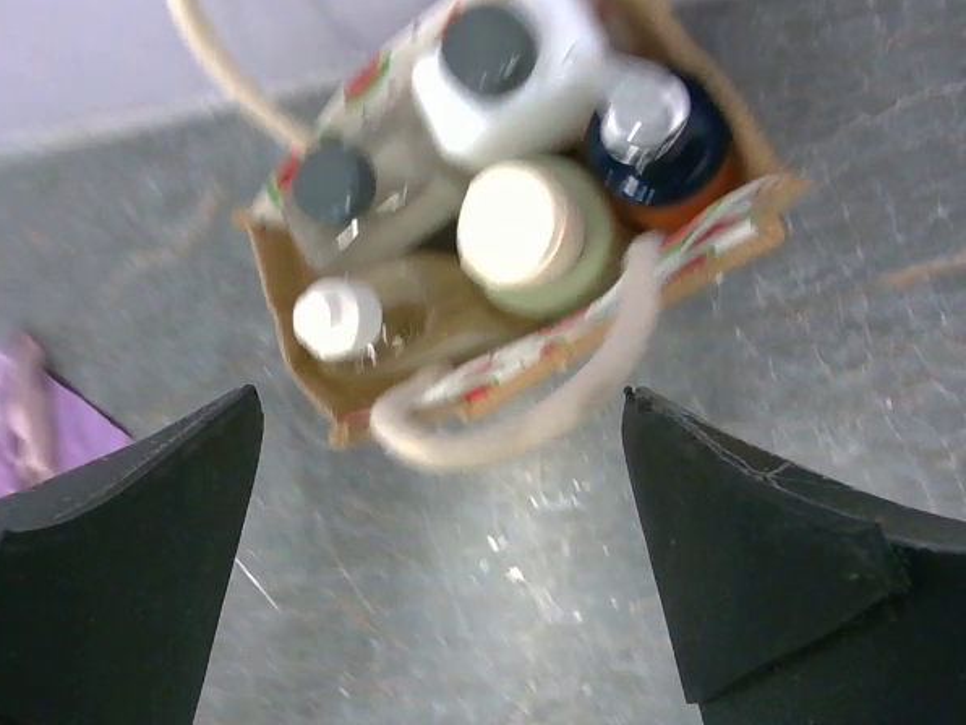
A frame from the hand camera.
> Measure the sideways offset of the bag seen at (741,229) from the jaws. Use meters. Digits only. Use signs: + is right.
+0.099
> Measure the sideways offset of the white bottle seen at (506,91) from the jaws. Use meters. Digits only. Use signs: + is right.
+0.025
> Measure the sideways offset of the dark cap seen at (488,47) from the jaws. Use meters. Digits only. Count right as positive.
+0.018
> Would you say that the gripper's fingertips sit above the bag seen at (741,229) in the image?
no
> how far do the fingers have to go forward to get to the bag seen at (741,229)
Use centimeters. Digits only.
7.7
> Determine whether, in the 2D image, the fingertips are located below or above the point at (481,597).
above
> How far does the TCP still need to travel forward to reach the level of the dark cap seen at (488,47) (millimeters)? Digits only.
147
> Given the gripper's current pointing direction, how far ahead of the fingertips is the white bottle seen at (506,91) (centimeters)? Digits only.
13.8
